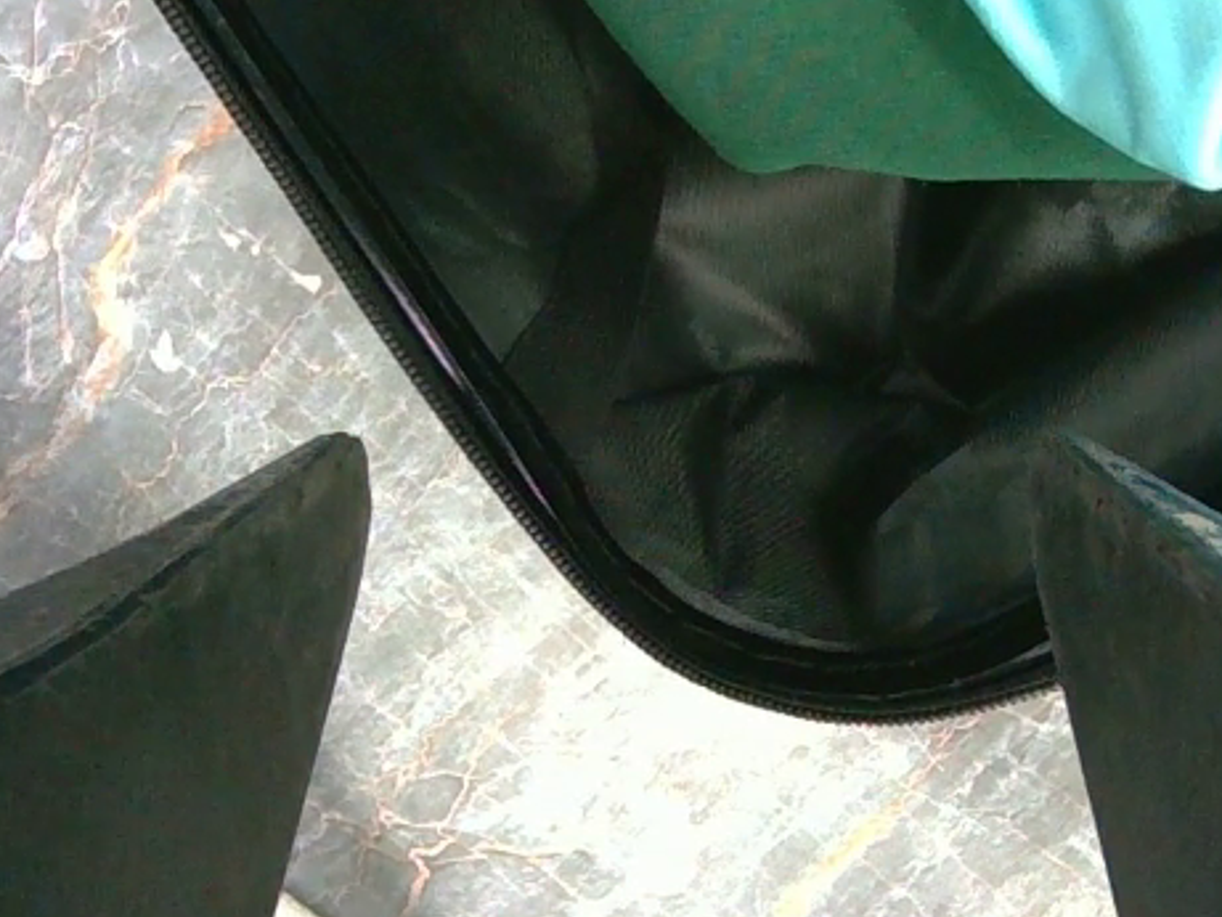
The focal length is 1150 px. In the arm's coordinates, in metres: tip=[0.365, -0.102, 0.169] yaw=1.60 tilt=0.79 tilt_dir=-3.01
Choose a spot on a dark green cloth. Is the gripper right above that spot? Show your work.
Dark green cloth: at (812, 14)
Going straight down, the gripper lands at: (753, 332)
Offset right in the picture ≈ 0.014 m
Offset up in the picture ≈ 0.068 m
Picture right, in the arm's axes = (cos(yaw), sin(yaw)) = (cos(1.60), sin(1.60)) = (-0.029, 1.000)
Picture up, in the arm's axes = (-sin(yaw), cos(yaw)) = (-1.000, -0.029)
Move = offset right · picture right + offset up · picture up = 0.014 · (-0.029, 1.000) + 0.068 · (-1.000, -0.029) = (-0.068, 0.012) m
Target = tip + move = (0.365, -0.102) + (-0.068, 0.012) = (0.297, -0.090) m
Distance to move = √((-0.068)² + 0.012²) = 0.069 m
Lined up (within 0.02 m)? 0.069 ≥ 0.02, so no
